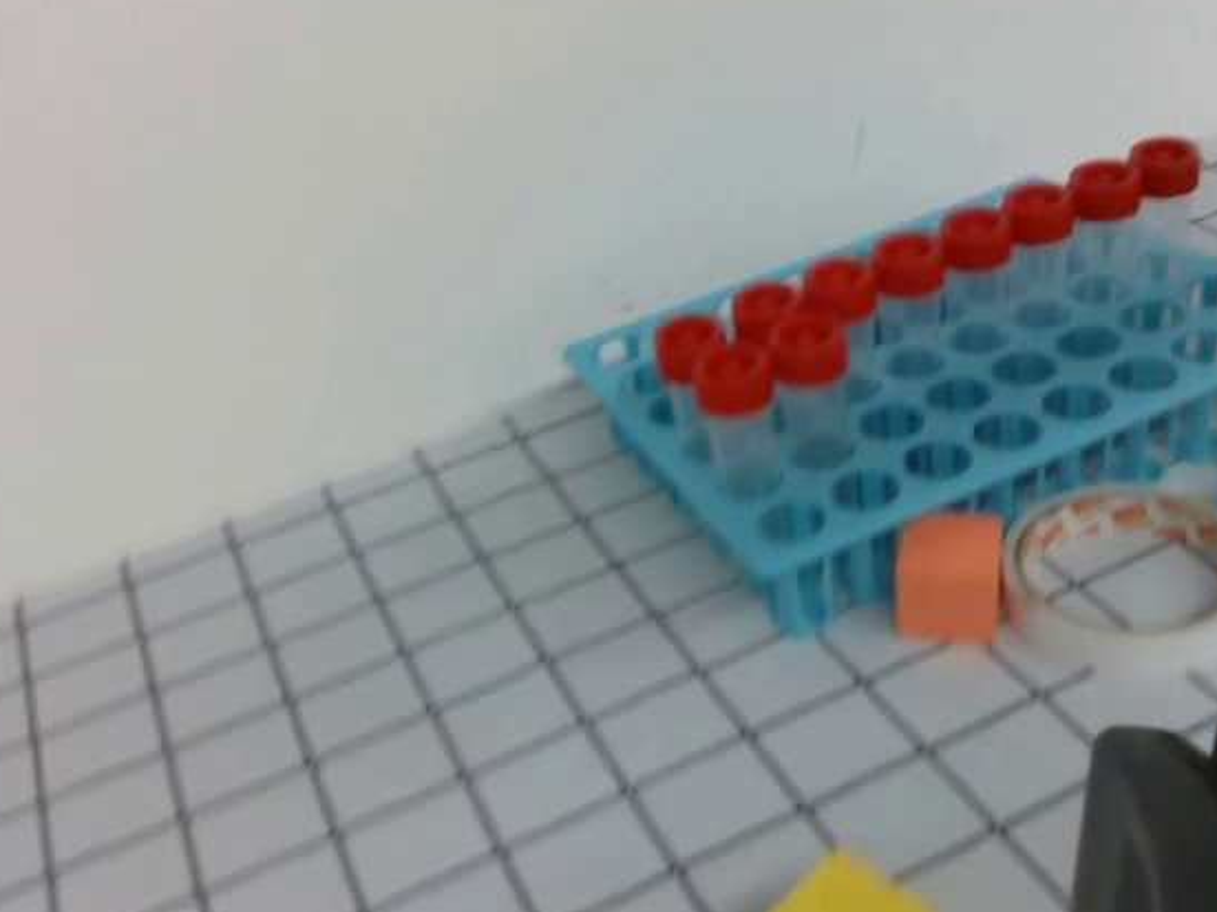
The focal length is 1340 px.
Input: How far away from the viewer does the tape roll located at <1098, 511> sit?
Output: Looks like 21.4 inches.
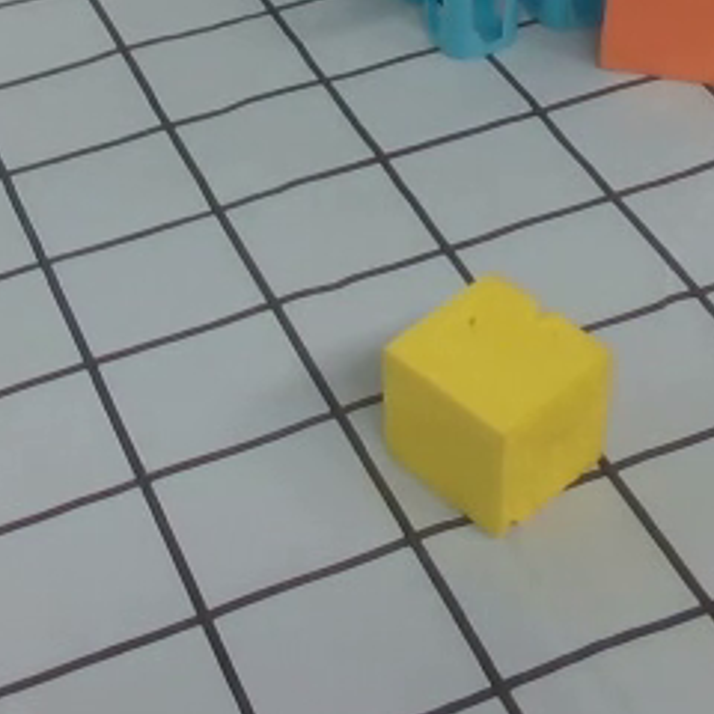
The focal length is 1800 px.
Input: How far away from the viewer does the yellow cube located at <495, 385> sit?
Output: Looks like 14.8 inches.
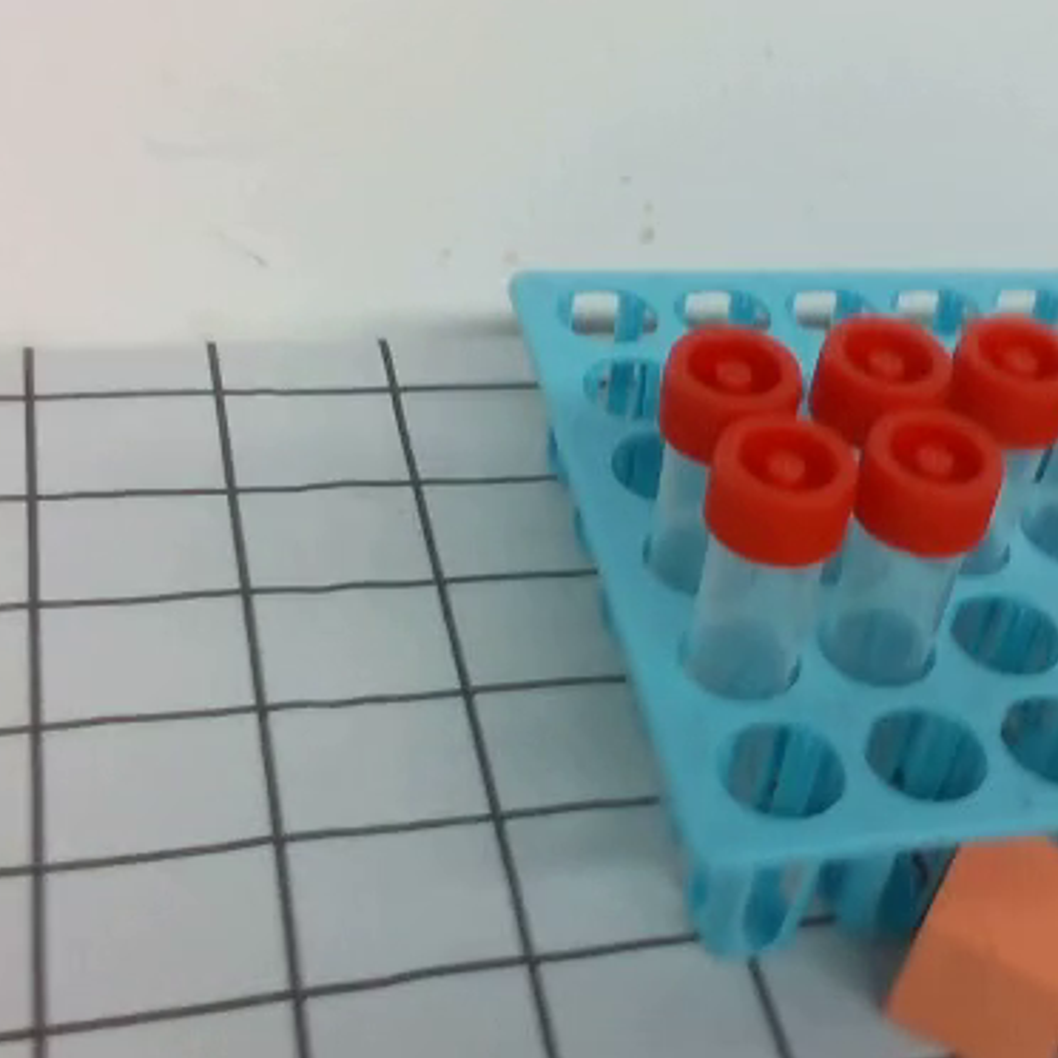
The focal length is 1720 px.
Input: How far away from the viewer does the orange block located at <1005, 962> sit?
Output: Looks like 14.0 inches.
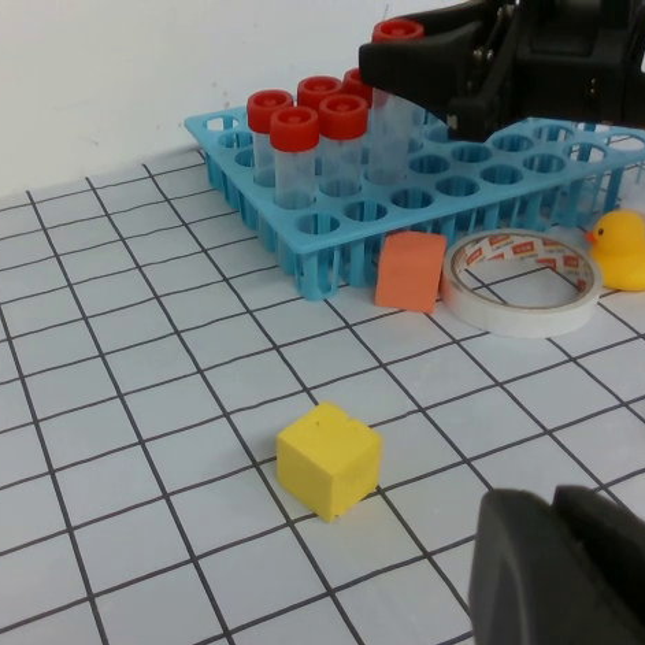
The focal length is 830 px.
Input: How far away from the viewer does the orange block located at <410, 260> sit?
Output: Looks like 19.5 inches.
